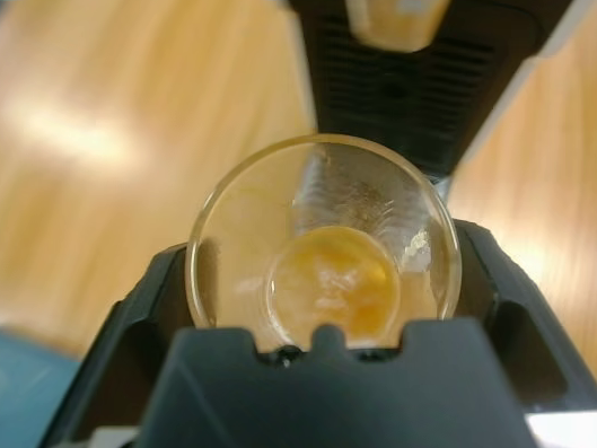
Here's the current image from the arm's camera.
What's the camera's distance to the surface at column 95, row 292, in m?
0.227 metres, roughly.
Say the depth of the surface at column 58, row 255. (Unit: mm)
Somewhere near 240 millimetres.
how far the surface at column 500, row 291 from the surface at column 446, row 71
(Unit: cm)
roughly 9.4 centimetres
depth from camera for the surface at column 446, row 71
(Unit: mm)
That's 133 millimetres.
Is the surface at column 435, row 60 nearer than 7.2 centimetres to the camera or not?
No.
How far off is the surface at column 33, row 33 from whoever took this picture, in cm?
Roughly 31.3 centimetres.
